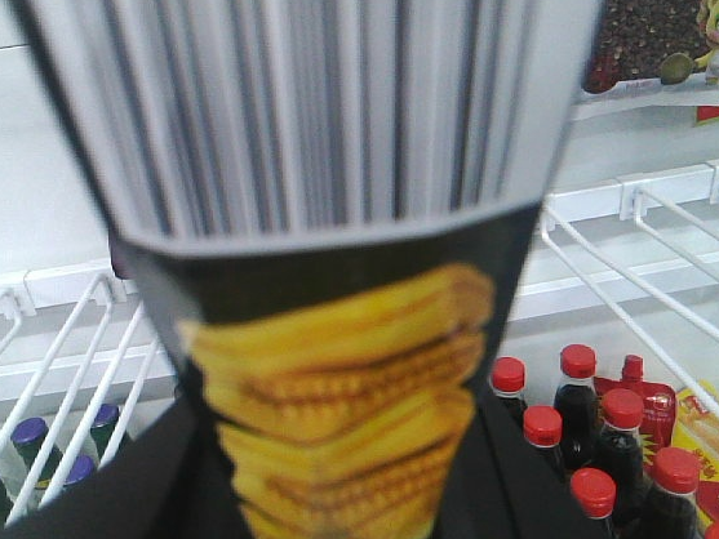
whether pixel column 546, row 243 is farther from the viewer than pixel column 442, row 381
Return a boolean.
True

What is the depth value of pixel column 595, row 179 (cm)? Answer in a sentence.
From the lens, pixel column 595, row 179 is about 57.9 cm away.

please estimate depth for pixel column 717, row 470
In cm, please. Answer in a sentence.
From the lens, pixel column 717, row 470 is about 64.8 cm away.

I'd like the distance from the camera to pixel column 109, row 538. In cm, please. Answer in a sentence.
From the lens, pixel column 109, row 538 is about 6.4 cm away.

